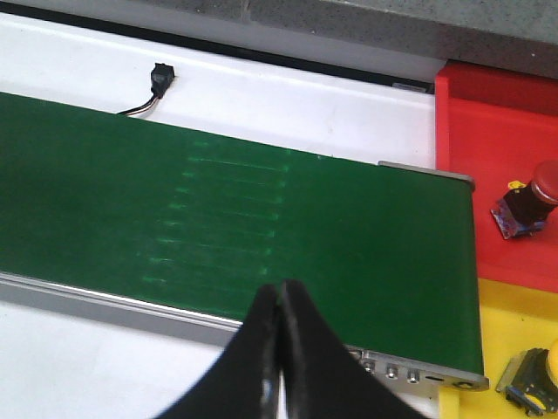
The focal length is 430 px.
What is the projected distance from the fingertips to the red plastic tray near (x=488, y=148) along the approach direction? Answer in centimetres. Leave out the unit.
35.0
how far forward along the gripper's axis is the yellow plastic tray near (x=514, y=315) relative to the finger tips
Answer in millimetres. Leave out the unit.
206
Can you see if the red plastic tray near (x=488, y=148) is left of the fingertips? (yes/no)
No.
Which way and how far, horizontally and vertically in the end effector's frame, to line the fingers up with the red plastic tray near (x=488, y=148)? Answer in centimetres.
21.8 to the right, 3.9 down
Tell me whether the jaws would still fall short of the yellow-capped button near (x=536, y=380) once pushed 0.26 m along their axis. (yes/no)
No.
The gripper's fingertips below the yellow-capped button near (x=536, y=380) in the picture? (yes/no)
No.
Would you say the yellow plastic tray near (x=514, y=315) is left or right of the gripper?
right
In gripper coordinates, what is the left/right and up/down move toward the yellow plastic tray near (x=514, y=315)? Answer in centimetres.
19.3 to the right, 14.5 down
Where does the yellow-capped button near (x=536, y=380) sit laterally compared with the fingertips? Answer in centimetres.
17.4 to the right
